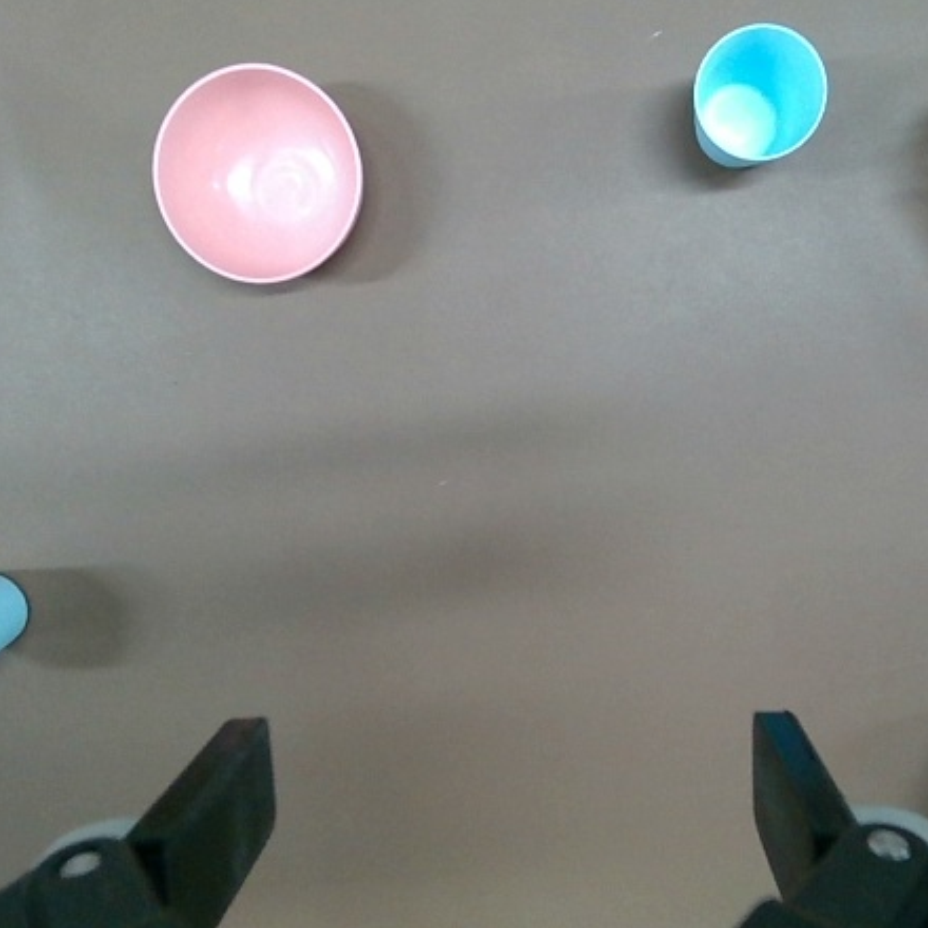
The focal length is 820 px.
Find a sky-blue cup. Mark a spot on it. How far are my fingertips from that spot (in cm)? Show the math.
Where the fingertips would meet: pixel (516, 724), depth: about 16.4 cm
Sky-blue cup: pixel (760, 91), depth: about 53.7 cm
Forward = object depth - fingertip depth = 53.7 - 16.4 = 37.3 cm
Right of the fingertips: about 13.6 cm
Down from the fingertips: about -28.2 cm
Total distance = sqrt(forward^2 + right^2 + down^2) = sqrt(37.3^2 + 13.6^2 + (-28.2)^2) = 48.7 cm
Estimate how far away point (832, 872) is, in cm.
10.0
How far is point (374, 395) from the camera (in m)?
0.580
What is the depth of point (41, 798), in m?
0.634
